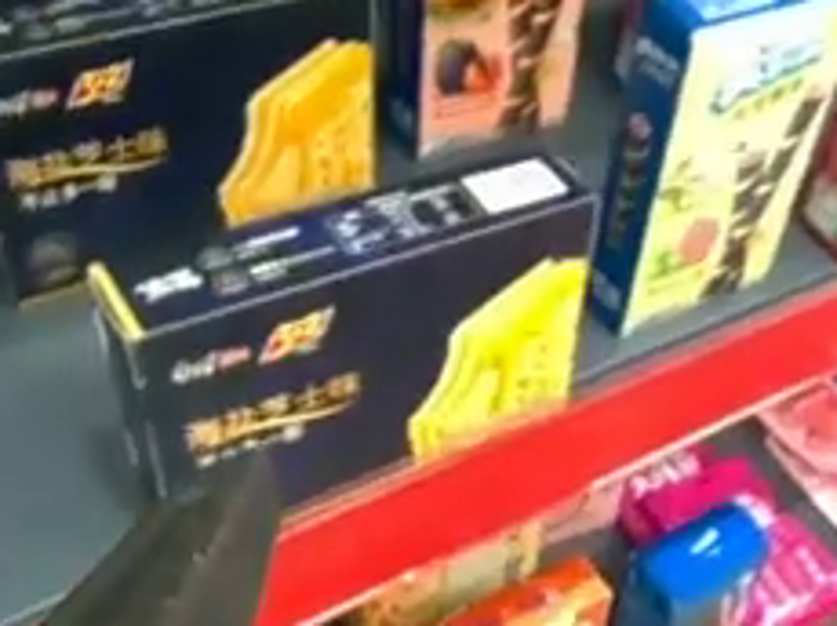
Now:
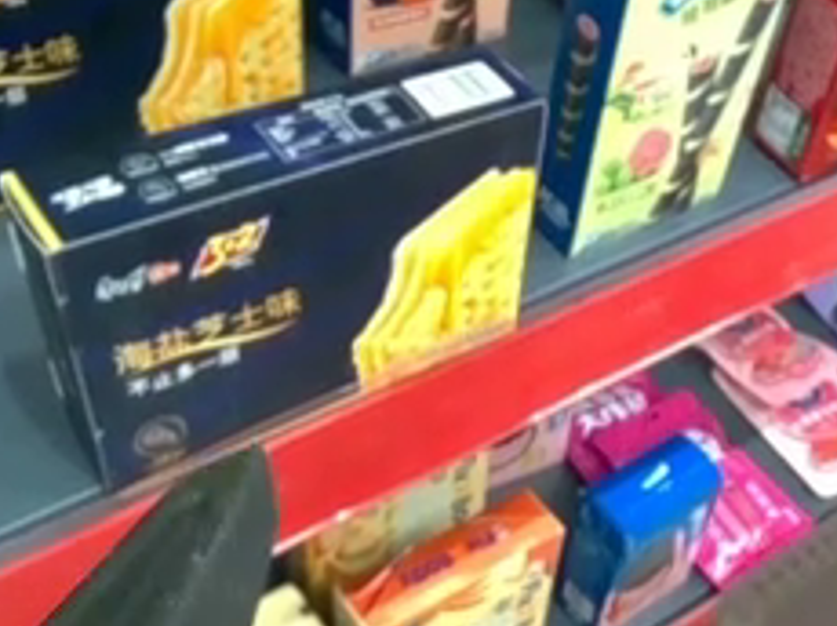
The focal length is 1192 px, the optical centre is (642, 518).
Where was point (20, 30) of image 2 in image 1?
[114, 124]
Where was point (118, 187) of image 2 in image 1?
[195, 279]
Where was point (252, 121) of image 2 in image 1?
[322, 217]
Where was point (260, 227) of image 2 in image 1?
[325, 316]
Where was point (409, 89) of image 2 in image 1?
[468, 185]
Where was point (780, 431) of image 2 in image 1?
[832, 497]
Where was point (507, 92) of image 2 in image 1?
[560, 189]
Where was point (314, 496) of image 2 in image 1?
[371, 560]
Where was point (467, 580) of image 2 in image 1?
out of view
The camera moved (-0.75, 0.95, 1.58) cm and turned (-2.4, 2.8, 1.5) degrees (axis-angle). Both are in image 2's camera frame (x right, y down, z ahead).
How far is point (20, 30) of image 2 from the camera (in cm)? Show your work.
Same point in image 1: (114, 124)
Lens distortion: small
Corrected for the turn = (114, 124) rotated by (2.4, -2.8, -1.5) degrees = (23, 73)
Disparity in y = 73 − 30 = 43 px
Pixels from centre = 73 − 518 = -445 px
Depth = (focal length × move down − pixels from centre × move ahead) ÷ disparity = (1192 × 0.95 − (-445) × 1.58) ÷ 43 = (1132.4 − (-703.1)) ÷ 43 = 1835.5 ÷ 43 = 42.7 cm
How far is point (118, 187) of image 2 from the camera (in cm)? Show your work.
Same point in image 1: (195, 279)
Lens distortion: small
Corrected for the turn = (195, 279) rotated by (2.4, -2.8, -1.5) degrees = (116, 234)
Disparity in y = 234 − 187 = 47 px
Pixels from centre = 234 − 518 = -284 px
Depth = (focal length × move down − pixels from centre × move ahead) ÷ disparity = (1192 × 0.95 − (-284) × 1.58) ÷ 47 = (1132.4 − (-448.72)) ÷ 47 = 1581.12 ÷ 47 = 33.6 cm
